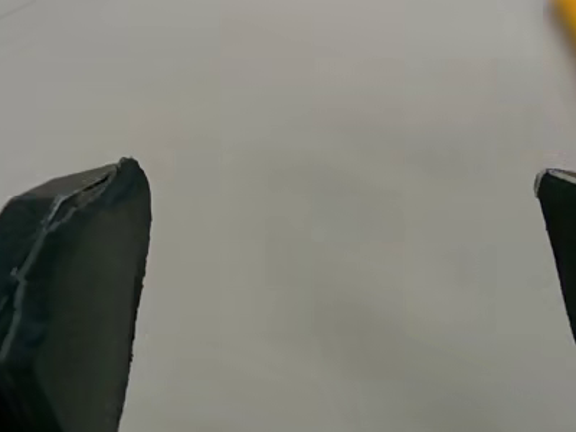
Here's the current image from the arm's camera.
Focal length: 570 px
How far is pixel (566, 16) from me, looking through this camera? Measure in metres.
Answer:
0.226 m
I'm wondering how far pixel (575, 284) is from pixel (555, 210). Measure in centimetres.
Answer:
1.4 cm
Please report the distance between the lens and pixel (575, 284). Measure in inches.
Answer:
3.3 in
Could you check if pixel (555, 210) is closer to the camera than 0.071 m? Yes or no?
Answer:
no
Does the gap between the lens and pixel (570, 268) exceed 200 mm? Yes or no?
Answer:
no
